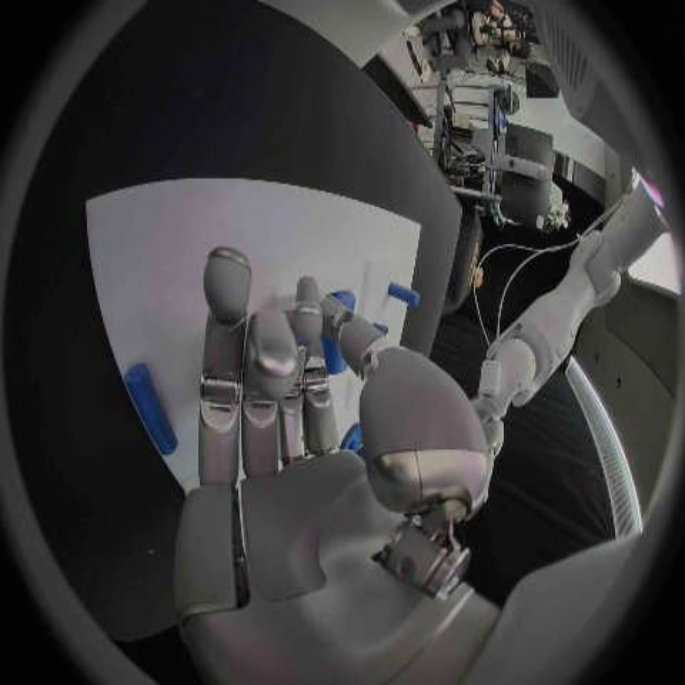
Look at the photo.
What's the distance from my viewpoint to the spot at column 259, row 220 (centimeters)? In this image, the depth of the spot at column 259, row 220 is roughly 11 cm.
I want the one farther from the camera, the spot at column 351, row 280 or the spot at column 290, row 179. Between the spot at column 351, row 280 and the spot at column 290, row 179, the more distant from the lens is the spot at column 351, row 280.
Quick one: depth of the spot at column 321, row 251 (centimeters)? The spot at column 321, row 251 sits 15 cm from the camera.
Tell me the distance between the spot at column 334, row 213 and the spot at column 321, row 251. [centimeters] Measured point to point, the spot at column 334, row 213 and the spot at column 321, row 251 are 3 cm apart.
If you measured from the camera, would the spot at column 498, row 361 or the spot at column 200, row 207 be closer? Between the spot at column 498, row 361 and the spot at column 200, row 207, the lens is nearest to the spot at column 200, row 207.
